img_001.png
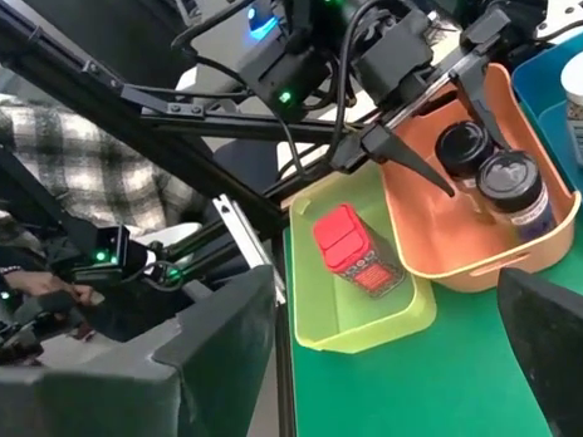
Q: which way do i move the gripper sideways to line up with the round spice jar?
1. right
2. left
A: 1. right
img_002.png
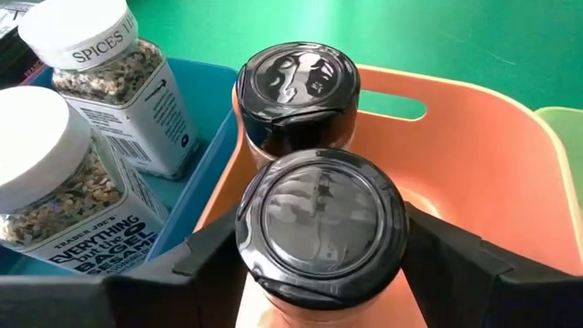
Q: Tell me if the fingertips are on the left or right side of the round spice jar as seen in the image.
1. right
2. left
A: 1. right
